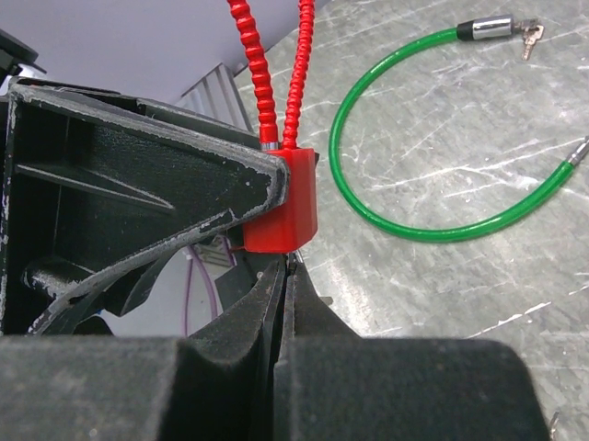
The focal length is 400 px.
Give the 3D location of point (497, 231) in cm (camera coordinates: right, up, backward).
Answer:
(20.8, -1.1, -40.2)

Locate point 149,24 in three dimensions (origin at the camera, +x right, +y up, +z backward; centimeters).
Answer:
(-20.9, 28.4, -57.7)

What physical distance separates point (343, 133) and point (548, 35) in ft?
0.820

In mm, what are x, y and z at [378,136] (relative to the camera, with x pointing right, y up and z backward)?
(106, 105, -497)

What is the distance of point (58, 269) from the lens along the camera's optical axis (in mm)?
137

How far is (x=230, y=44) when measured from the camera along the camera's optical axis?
25.65 inches

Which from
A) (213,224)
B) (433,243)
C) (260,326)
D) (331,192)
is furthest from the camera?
(331,192)

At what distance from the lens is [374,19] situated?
0.546 meters

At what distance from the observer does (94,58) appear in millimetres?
589

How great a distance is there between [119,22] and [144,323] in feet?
1.442

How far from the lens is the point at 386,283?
17.55 inches

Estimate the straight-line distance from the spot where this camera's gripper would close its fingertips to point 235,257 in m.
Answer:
0.418

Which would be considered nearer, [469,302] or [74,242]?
[74,242]

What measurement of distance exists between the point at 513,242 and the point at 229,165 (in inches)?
14.46

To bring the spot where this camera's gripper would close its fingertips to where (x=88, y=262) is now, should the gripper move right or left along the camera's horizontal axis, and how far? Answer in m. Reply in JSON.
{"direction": "left", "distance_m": 0.068}

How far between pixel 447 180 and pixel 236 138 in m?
0.346

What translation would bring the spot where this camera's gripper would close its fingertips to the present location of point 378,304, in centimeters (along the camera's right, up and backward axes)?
(9.7, -7.6, -29.5)

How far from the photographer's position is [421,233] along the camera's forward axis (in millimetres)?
432

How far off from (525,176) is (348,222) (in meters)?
0.198

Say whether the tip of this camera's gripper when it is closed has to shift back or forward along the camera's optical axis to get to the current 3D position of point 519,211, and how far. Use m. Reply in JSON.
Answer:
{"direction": "forward", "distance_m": 0.236}

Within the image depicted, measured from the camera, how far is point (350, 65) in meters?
0.547

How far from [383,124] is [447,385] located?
0.496 m

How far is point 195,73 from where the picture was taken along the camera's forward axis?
2.230 ft

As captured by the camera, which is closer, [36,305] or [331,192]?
[36,305]

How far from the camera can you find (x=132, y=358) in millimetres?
33

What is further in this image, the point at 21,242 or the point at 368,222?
the point at 368,222

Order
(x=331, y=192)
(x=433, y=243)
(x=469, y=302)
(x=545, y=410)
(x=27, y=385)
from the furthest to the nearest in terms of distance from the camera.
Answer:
(x=331, y=192) > (x=433, y=243) > (x=469, y=302) > (x=545, y=410) > (x=27, y=385)
